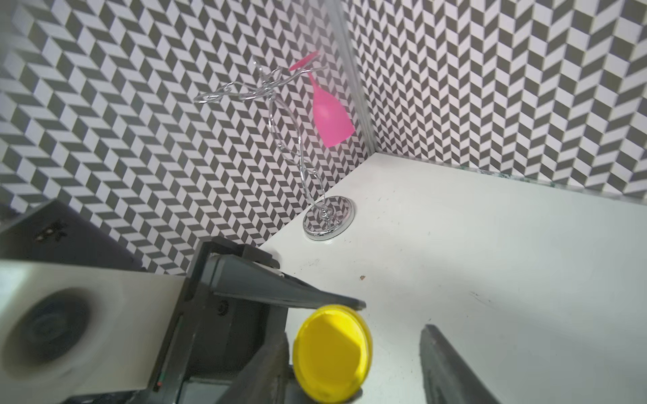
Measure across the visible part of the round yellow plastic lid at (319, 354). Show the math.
True span ≈ 3.1 cm
Opposite edges: (292, 354), (371, 354)
Span in the image = 371 - 292 = 79 px
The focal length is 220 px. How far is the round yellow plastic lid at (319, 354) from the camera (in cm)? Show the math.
Depth = focal length · true span / span in the image = 220 · 3.1 / 79 = 8.6 cm
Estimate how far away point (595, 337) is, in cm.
27.6
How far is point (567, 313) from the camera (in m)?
0.303
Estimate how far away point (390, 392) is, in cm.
30.1
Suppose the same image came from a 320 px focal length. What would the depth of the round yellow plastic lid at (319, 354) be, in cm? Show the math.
Depth = focal length · true span / span in the image = 320 · 3.1 / 79 = 12.6 cm
